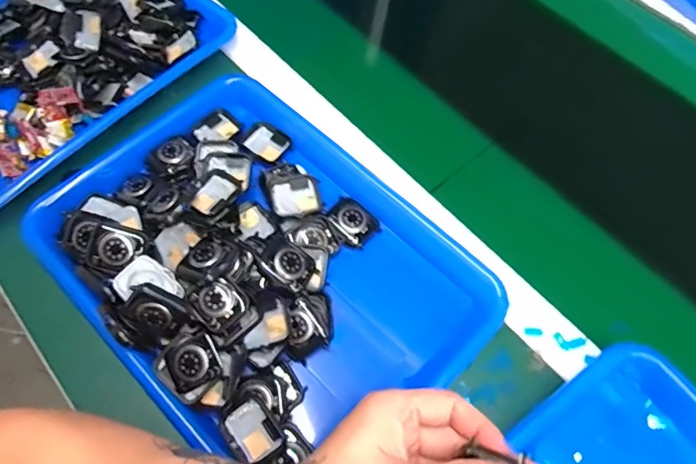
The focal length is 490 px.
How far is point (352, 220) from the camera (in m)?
0.419
